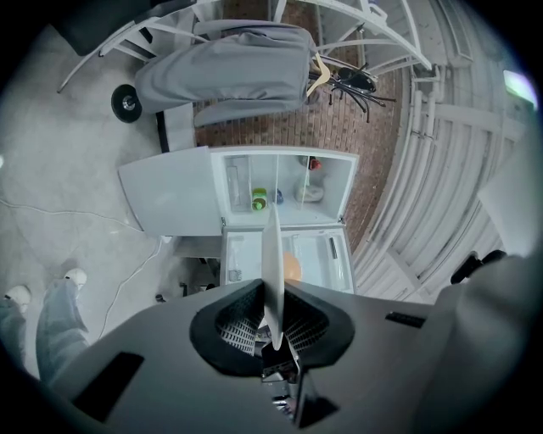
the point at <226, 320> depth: 6.2 centimeters
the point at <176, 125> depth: 79.3 centimeters
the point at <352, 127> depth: 97.8 centimeters
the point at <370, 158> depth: 114.6 centimeters
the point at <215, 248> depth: 118.0 centimeters
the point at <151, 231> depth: 69.4 centimeters
